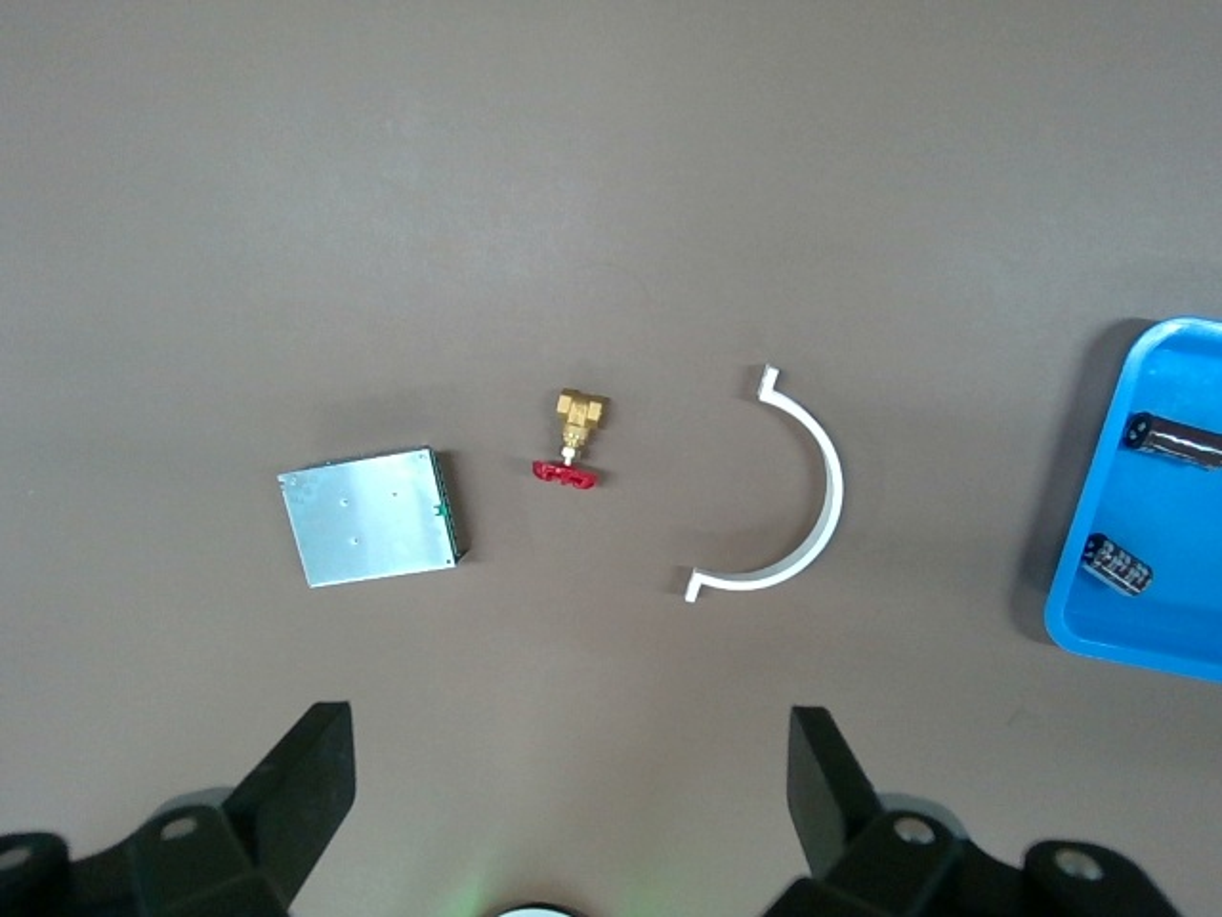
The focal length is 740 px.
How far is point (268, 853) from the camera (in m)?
0.116
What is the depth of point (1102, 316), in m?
0.549
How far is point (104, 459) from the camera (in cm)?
64.2
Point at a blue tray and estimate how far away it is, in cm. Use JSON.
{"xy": [1156, 505], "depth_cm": 57.2}
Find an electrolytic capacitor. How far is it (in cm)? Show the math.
Location: (1104, 558)
Endpoints: (1085, 546), (1146, 586)
Size in pixels = √((1146 − 1085)² + (586 − 546)²) = 73 px
True size ≈ 5.2 cm
Depth = focal length × true size / size in pixels = 740 × 5.2 / 73 = 52.7 cm
